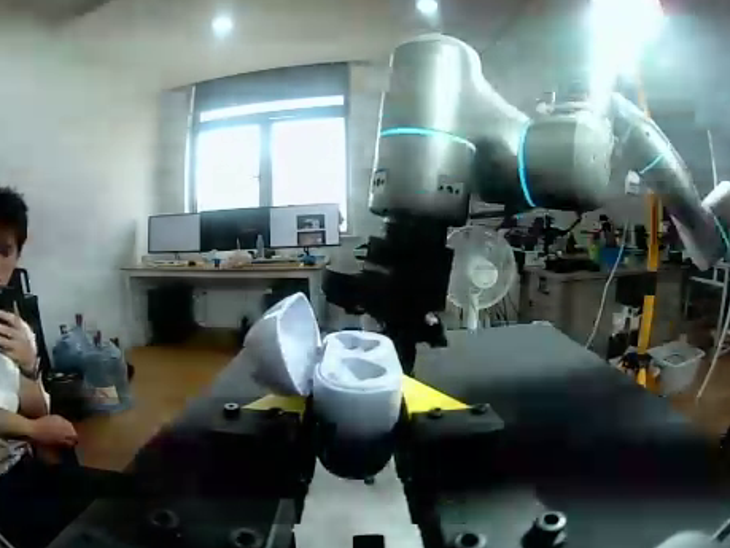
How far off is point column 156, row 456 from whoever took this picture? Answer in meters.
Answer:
0.29
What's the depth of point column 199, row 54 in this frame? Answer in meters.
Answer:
2.17
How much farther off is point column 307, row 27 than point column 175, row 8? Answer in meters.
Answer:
0.57
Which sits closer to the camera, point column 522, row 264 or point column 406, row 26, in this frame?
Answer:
point column 522, row 264
